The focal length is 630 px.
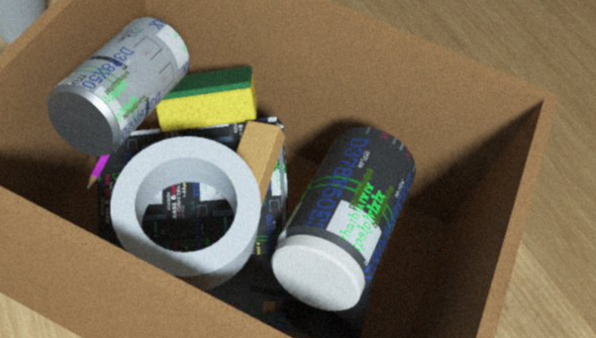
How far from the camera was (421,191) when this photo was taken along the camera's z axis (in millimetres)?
687

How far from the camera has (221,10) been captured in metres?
0.604

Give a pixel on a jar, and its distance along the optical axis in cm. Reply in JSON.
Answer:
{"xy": [345, 219], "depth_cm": 49.7}

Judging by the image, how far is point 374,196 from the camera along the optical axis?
1.713ft

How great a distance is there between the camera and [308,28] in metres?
0.576

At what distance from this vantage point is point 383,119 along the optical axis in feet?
2.056

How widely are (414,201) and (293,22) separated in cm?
24.8

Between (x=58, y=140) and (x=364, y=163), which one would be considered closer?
(x=364, y=163)

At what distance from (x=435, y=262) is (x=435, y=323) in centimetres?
14.3

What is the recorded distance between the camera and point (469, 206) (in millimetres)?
631

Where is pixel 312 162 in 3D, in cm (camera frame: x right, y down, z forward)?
(1.6, -0.8, 72.5)

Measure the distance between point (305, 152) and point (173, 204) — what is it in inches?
7.57

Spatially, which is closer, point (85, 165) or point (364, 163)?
point (364, 163)

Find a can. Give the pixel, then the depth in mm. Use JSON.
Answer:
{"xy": [118, 86], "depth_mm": 469}

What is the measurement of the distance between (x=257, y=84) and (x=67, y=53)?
8.00 inches

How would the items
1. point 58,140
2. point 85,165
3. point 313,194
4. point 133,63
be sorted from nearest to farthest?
point 133,63, point 313,194, point 58,140, point 85,165

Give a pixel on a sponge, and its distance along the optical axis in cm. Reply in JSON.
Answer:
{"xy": [209, 100], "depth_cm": 56.5}

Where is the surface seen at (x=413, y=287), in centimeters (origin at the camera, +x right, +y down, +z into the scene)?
(11.7, 12.1, 66.1)

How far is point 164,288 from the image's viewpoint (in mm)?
388

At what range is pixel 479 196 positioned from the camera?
0.606 metres
